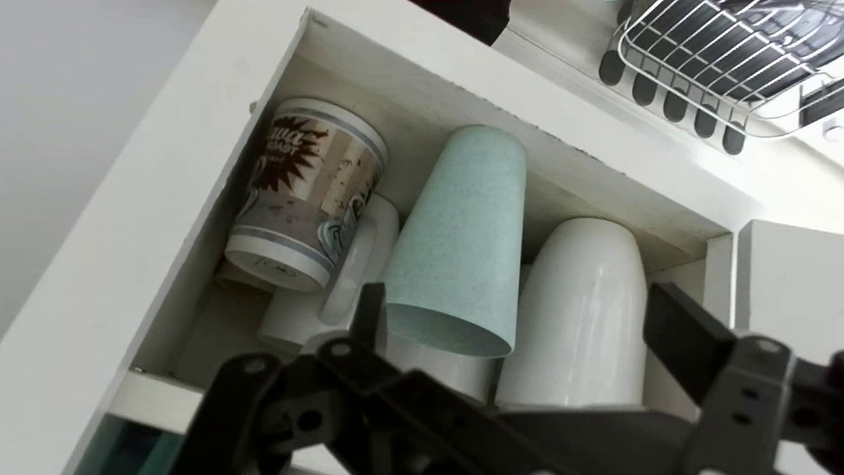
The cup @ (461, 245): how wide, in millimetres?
Around 71 millimetres across.

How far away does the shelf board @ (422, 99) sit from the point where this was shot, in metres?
About 0.297 metres from the camera.

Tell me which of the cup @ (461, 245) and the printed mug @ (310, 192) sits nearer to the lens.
Should be the cup.

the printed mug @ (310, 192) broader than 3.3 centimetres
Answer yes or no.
Yes.

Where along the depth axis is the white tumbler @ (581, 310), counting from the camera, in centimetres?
Estimated at 33.2 centimetres.

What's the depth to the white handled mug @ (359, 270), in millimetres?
Around 354 millimetres.

